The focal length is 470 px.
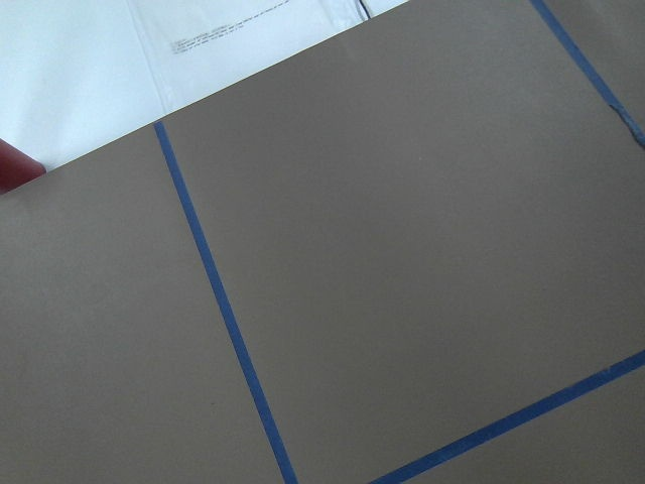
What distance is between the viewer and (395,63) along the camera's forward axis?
474 mm

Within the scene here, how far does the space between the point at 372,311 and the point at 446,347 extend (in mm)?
69

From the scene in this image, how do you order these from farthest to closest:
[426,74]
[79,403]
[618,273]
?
[426,74] > [79,403] > [618,273]

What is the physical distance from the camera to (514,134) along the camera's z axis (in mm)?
436

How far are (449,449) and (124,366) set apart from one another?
0.291 m

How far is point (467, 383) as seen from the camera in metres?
0.383

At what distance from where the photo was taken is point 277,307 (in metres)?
0.422

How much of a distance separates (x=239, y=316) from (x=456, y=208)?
0.719ft

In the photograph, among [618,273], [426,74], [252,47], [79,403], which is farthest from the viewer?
[252,47]

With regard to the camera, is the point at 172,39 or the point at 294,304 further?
the point at 172,39

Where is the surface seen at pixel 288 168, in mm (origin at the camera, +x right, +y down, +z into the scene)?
(-34, -74, 458)

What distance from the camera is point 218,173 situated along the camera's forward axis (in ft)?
1.532

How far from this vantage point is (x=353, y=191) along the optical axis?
0.443 m

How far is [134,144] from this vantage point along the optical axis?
0.489m

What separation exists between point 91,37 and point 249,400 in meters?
0.523

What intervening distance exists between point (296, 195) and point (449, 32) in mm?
229

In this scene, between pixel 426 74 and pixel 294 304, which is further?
pixel 426 74

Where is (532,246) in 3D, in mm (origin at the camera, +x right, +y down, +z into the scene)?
(182, 2, 406)

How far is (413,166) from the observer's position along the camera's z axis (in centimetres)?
44.1

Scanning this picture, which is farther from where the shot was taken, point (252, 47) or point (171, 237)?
point (252, 47)

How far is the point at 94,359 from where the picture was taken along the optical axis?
1.417 feet

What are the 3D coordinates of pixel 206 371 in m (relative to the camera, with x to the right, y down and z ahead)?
(-0.103, 0.112, 0.415)

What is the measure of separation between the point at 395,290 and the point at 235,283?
147mm
